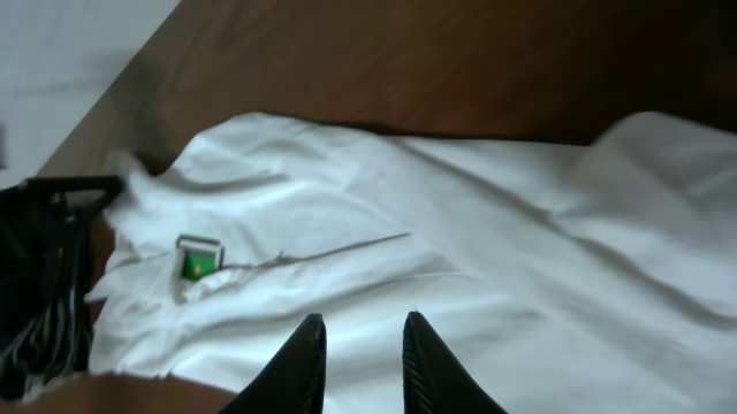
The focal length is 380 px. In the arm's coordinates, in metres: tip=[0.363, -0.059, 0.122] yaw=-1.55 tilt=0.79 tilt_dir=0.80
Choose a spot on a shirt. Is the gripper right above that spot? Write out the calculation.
Shirt: at (484, 265)
Where the gripper would land: (503, 292)
Offset right in the image ≈ -0.010 m
Offset up in the image ≈ 0.014 m
Image right, in the arm's axes = (cos(yaw), sin(yaw)) = (cos(-1.55), sin(-1.55)) = (0.021, -1.000)
Image up, in the arm's axes = (-sin(yaw), cos(yaw)) = (1.000, 0.021)
Move = offset right × image right + offset up × image up = -0.010 × (0.021, -1.000) + 0.014 × (1.000, 0.021) = (0.014, 0.010) m
Goal = tip + move = (0.363, -0.059) + (0.014, 0.010) = (0.377, -0.049) m
Distance to move = √(0.014² + 0.010²) = 0.017 m
Lined up (within 0.02 m)? 0.017 < 0.02, so yes
